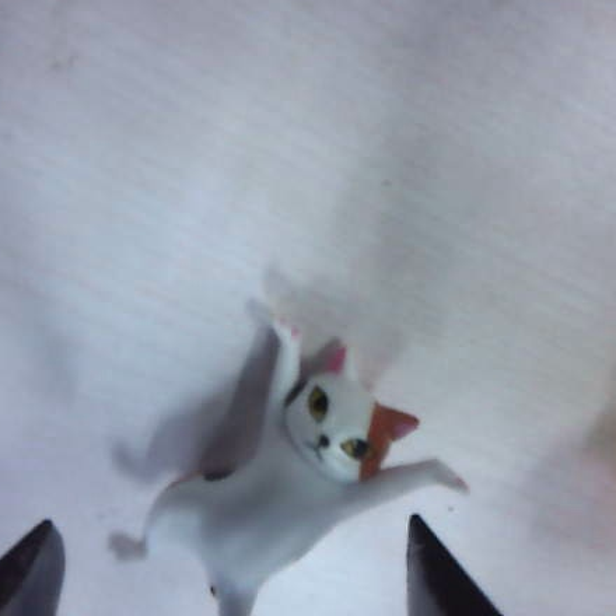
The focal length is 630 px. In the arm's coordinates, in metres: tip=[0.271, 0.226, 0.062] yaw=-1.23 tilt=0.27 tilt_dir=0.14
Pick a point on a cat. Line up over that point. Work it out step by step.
Cat: at (231, 581)
Going straight down, the gripper lands at: (247, 428)
Gap right in the picture ≈ -0.002 m
Gap up in the picture ≈ -0.021 m
Picture right, in the arm's axes = (cos(yaw), sin(yaw)) = (cos(-1.23), sin(-1.23)) = (0.334, -0.942)
Picture up, in the arm's axes = (-sin(yaw), cos(yaw)) = (0.942, 0.334)
Move = gap right · picture right + gap up · picture up = -0.002 · (0.334, -0.942) + (-0.021) · (0.942, 0.334) = (-0.020, -0.005) m
Target = tip + move = (0.271, 0.226) + (-0.020, -0.005) = (0.251, 0.221) m
Distance to move = √((-0.020)² + (-0.005)²) = 0.021 m
Lined up before the move (within 0.02 m)? 0.021 ≥ 0.02, so no
